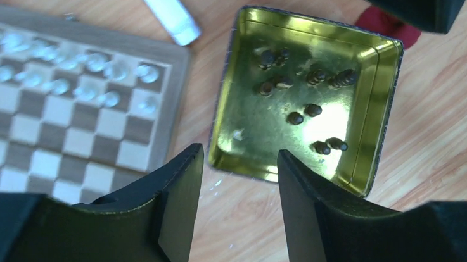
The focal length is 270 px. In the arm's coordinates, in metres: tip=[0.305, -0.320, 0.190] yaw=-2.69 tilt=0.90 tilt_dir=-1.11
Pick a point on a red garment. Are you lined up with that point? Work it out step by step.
Red garment: at (376, 21)
Where the gripper would land, going straight down: (242, 137)
Error right in the image ≈ 0.154 m
Error up in the image ≈ 0.139 m
Image right, in the arm's axes = (cos(yaw), sin(yaw)) = (cos(-2.69), sin(-2.69)) = (-0.900, -0.436)
Image up, in the arm's axes = (-sin(yaw), cos(yaw)) = (0.436, -0.900)
Move = error right · image right + error up · image up = 0.154 · (-0.900, -0.436) + 0.139 · (0.436, -0.900) = (-0.078, -0.192) m
Goal = tip + move = (0.305, -0.320) + (-0.078, -0.192) = (0.227, -0.512) m
Length of the move = √((-0.078)² + (-0.192)²) = 0.207 m
Lined up (within 0.02 m)? 0.207 ≥ 0.02, so no
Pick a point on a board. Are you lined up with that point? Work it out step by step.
Board: at (76, 85)
Where the gripper would land, going straight down: (242, 137)
Error right in the image ≈ -0.184 m
Error up in the image ≈ 0.055 m
Image right, in the arm's axes = (cos(yaw), sin(yaw)) = (cos(-2.69), sin(-2.69)) = (-0.900, -0.436)
Image up, in the arm's axes = (-sin(yaw), cos(yaw)) = (0.436, -0.900)
Move = error right · image right + error up · image up = -0.184 · (-0.900, -0.436) + 0.055 · (0.436, -0.900) = (0.190, 0.031) m
Goal = tip + move = (0.305, -0.320) + (0.190, 0.031) = (0.495, -0.289) m
Length of the move = √(0.190² + 0.031²) = 0.193 m
Lined up (within 0.02 m)? 0.193 ≥ 0.02, so no
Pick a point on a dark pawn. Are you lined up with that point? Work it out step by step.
Dark pawn: at (337, 144)
Where the gripper would land, going straight down: (242, 137)
Error right in the image ≈ 0.107 m
Error up in the image ≈ -0.005 m
Image right, in the arm's axes = (cos(yaw), sin(yaw)) = (cos(-2.69), sin(-2.69)) = (-0.900, -0.436)
Image up, in the arm's axes = (-sin(yaw), cos(yaw)) = (0.436, -0.900)
Move = error right · image right + error up · image up = 0.107 · (-0.900, -0.436) + (-0.005) · (0.436, -0.900) = (-0.098, -0.042) m
Goal = tip + move = (0.305, -0.320) + (-0.098, -0.042) = (0.207, -0.362) m
Length of the move = √((-0.098)² + (-0.042)²) = 0.107 m
Lined up (within 0.02 m)? 0.107 ≥ 0.02, so no
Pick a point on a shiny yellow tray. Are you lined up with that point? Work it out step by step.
Shiny yellow tray: at (327, 46)
Where the gripper would land, going straight down: (242, 137)
Error right in the image ≈ 0.098 m
Error up in the image ≈ 0.108 m
Image right, in the arm's axes = (cos(yaw), sin(yaw)) = (cos(-2.69), sin(-2.69)) = (-0.900, -0.436)
Image up, in the arm's axes = (-sin(yaw), cos(yaw)) = (0.436, -0.900)
Move = error right · image right + error up · image up = 0.098 · (-0.900, -0.436) + 0.108 · (0.436, -0.900) = (-0.041, -0.140) m
Goal = tip + move = (0.305, -0.320) + (-0.041, -0.140) = (0.264, -0.460) m
Length of the move = √((-0.041)² + (-0.140)²) = 0.146 m
Lined up (within 0.02 m)? 0.146 ≥ 0.02, so no
